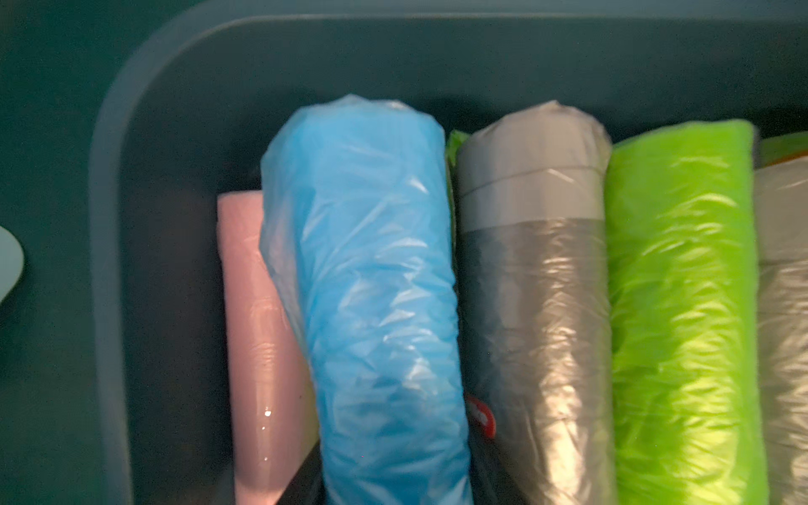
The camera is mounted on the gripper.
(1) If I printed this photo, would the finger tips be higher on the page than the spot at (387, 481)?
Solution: yes
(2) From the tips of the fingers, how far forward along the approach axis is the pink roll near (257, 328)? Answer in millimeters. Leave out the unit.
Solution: 27
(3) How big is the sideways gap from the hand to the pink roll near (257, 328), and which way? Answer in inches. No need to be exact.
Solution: 2 to the left
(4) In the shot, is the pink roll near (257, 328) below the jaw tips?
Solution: no
